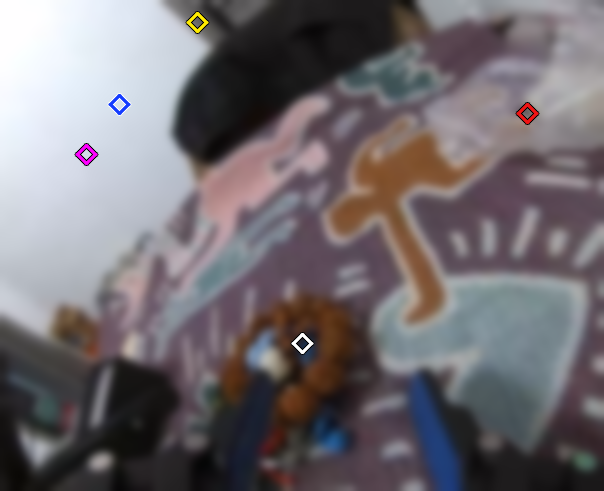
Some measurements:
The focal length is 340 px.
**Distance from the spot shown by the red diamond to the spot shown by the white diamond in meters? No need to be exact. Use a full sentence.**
The segment joining the spot shown by the white diamond and the spot shown by the red diamond has a length of 0.19 m.

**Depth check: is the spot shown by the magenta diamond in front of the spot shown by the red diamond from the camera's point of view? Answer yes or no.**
no

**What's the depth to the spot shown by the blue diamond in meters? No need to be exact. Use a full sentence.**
From the viewpoint of this photo, the spot shown by the blue diamond is 1.41 m away.

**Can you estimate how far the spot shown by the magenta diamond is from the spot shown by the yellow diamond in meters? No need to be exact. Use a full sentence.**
Measured point to point, the spot shown by the yellow diamond and the spot shown by the magenta diamond are 0.89 m apart.

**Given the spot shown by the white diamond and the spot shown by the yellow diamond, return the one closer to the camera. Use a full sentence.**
Comparing the spot shown by the white diamond and the spot shown by the yellow diamond, the smaller distance from the camera belongs to the spot shown by the white diamond.

